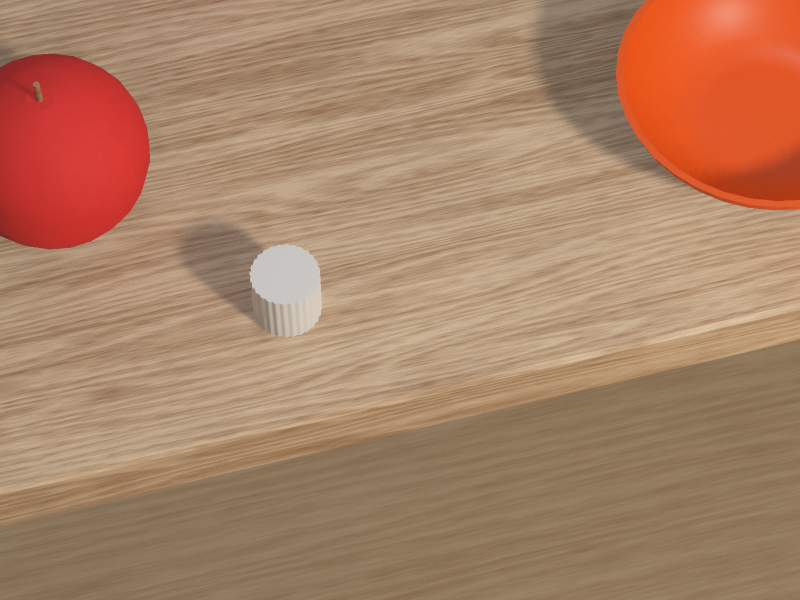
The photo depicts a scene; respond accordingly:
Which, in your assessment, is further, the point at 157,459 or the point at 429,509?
the point at 429,509

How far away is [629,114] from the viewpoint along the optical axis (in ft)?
3.201

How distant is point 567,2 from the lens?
3.430ft

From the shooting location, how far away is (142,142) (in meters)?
0.953

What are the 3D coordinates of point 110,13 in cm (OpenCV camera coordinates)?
(-12.5, -12.4, 104.3)

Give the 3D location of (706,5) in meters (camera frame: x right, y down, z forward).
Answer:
(0.130, -0.125, 1.021)

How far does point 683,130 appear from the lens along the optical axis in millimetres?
1006

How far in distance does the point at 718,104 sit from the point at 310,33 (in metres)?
0.177

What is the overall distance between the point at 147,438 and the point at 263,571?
2.218 feet

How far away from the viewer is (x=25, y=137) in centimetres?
92.6

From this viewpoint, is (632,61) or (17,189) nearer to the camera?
(17,189)

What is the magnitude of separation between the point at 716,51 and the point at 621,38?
0.041m

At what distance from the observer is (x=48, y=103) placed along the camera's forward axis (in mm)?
931

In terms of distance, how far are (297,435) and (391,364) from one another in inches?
1.83

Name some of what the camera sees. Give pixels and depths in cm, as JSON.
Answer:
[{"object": "cap", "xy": [286, 290], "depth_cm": 94.2}]

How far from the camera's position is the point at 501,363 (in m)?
0.955

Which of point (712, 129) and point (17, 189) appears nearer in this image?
point (17, 189)

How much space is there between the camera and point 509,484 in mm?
1635
